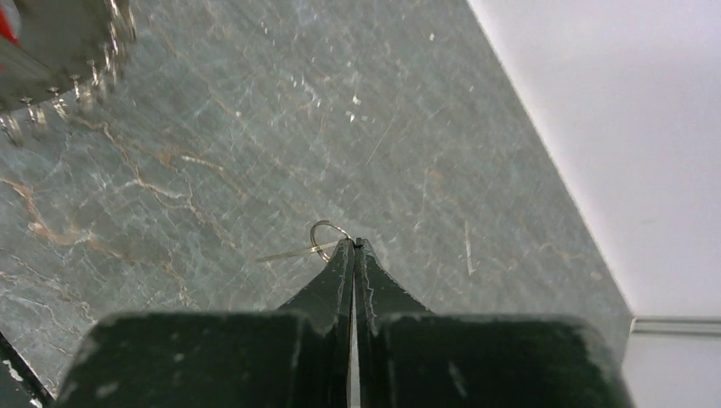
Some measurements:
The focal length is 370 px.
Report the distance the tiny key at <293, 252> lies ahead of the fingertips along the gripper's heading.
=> 9.5 centimeters.
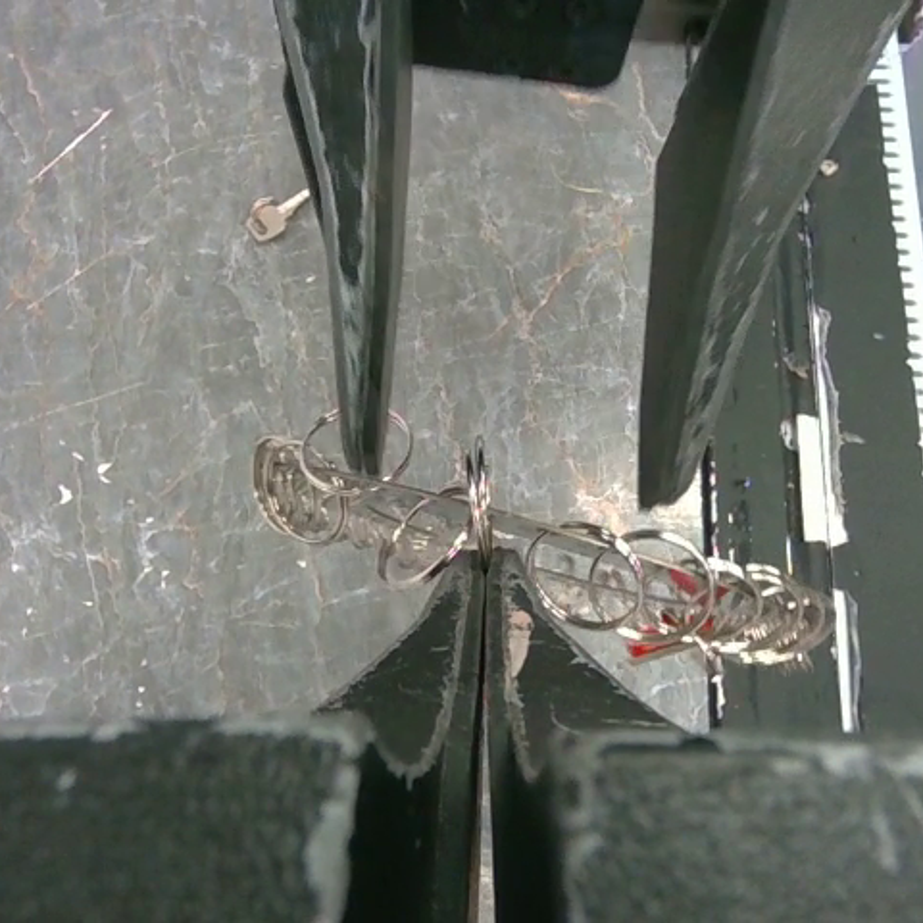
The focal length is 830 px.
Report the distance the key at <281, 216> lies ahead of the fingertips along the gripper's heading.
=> 35.3 centimeters.
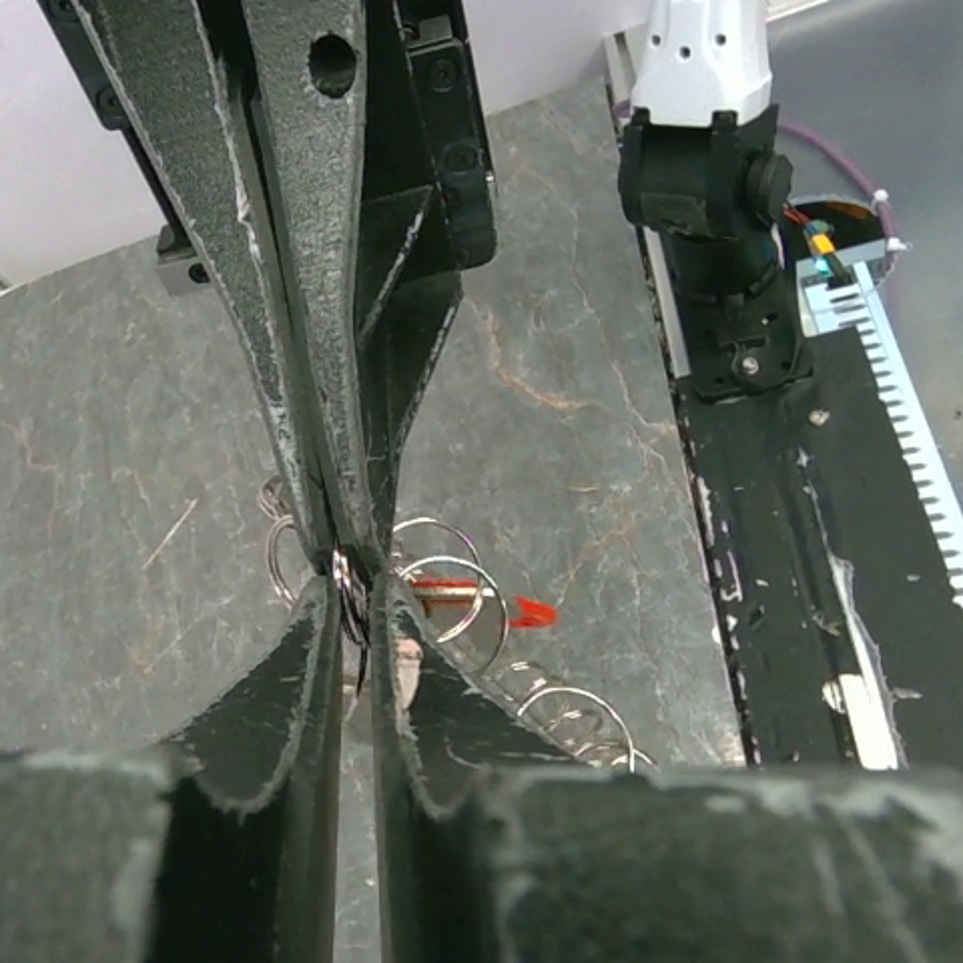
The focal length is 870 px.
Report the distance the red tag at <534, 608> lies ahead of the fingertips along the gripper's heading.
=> 20.0 centimeters.
